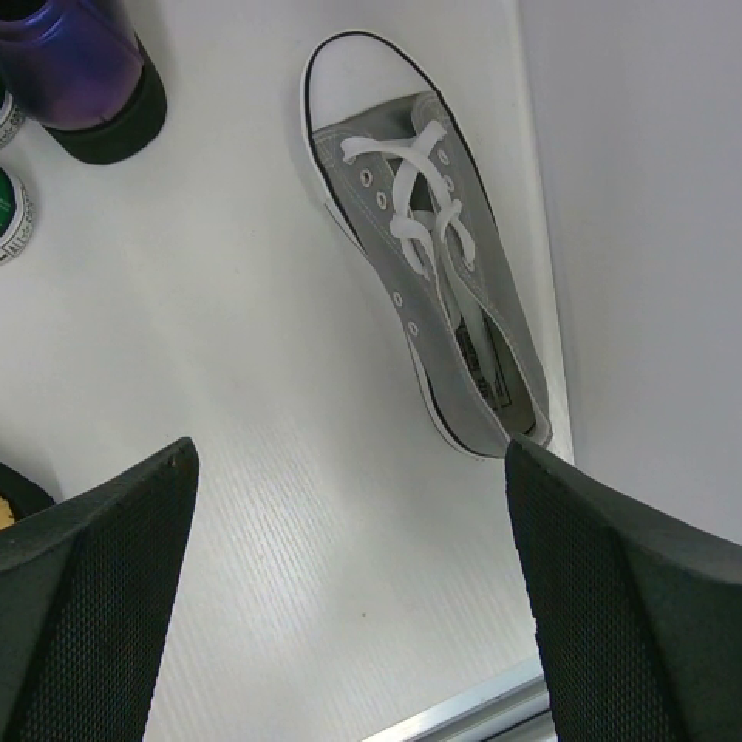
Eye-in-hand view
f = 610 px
[request] To check whether a tray fits between them, you run a ruler from the grey sneaker toward the purple shoe. Which way in the picture does it point, left or right?
[reply] left
[request] Copying the photo's arrangement of the purple shoe and the grey sneaker onto a shelf, which side would the purple shoe occupy, right or left?
[reply] left
[request] If a waterline drawn on the image rose steadily from its bottom edge, which of the purple shoe or the grey sneaker would it reach first?
[reply] the grey sneaker
[request] If you spun the picture half a turn, which of the purple shoe or the grey sneaker would sit lower in the frame?
[reply] the purple shoe
